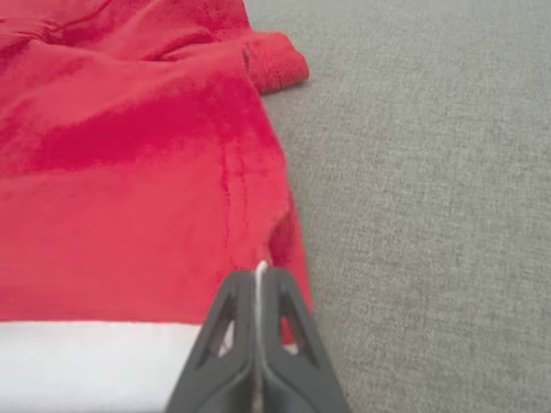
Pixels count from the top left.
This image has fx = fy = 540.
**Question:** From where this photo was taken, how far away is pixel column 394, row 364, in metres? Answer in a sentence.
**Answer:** The range from the camera to pixel column 394, row 364 is 0.137m.

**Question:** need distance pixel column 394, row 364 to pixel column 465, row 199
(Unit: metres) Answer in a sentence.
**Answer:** The distance separating pixel column 394, row 364 and pixel column 465, row 199 is roughly 0.068m.

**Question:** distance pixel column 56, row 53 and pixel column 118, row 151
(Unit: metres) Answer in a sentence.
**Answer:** The distance from pixel column 56, row 53 to pixel column 118, row 151 is 0.064m.

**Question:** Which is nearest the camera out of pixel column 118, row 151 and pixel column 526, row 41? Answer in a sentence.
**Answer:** Looking at pixel column 118, row 151 and pixel column 526, row 41, what sits nearer the lens is pixel column 118, row 151.

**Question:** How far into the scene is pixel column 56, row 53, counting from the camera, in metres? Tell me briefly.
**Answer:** Pixel column 56, row 53 sits 0.230m from the camera.

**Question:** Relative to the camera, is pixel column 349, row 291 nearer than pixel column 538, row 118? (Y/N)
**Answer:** Y

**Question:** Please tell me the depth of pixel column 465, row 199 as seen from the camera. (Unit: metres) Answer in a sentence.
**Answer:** Seen from the camera, pixel column 465, row 199 lies at a depth of 0.178m.

